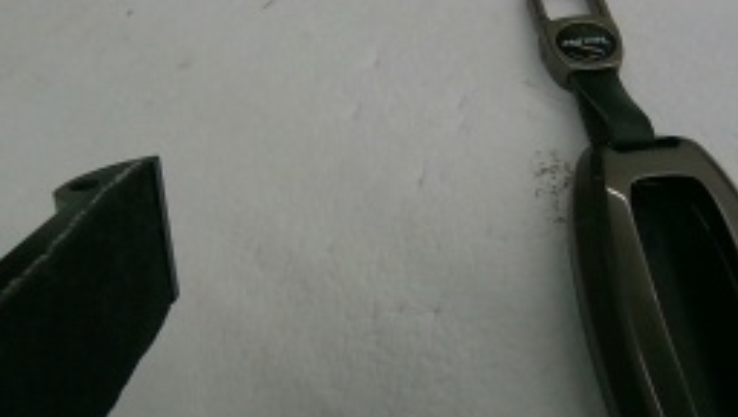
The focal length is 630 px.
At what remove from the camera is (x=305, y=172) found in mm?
161

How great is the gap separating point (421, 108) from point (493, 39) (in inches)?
1.29

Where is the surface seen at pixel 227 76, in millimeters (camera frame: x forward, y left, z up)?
(179, 40, 38)

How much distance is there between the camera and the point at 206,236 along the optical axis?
0.154 meters

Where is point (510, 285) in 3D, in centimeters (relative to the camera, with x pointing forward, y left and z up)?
(14.1, -3.2, -1.7)

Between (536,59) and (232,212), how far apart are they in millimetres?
93

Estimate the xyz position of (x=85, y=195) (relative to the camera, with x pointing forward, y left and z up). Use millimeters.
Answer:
(79, 35, 2)

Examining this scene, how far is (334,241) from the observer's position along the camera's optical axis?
5.93 inches

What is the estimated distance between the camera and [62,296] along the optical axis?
7.0 cm

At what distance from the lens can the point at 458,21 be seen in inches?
7.17

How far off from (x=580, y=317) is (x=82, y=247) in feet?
0.336

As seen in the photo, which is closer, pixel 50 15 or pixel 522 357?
pixel 522 357

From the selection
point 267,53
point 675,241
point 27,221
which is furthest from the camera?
point 267,53

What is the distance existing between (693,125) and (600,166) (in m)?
0.041

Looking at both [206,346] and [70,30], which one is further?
[70,30]

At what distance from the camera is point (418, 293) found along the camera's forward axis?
0.467 ft

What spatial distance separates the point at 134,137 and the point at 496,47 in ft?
0.339

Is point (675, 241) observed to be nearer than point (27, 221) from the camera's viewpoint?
Yes

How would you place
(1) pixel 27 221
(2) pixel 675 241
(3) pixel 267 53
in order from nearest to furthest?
1. (2) pixel 675 241
2. (1) pixel 27 221
3. (3) pixel 267 53

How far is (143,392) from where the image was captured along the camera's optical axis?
5.39 inches

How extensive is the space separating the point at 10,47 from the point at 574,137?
0.169m

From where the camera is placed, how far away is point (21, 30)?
19.6 cm

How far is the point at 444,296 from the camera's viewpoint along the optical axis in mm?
142
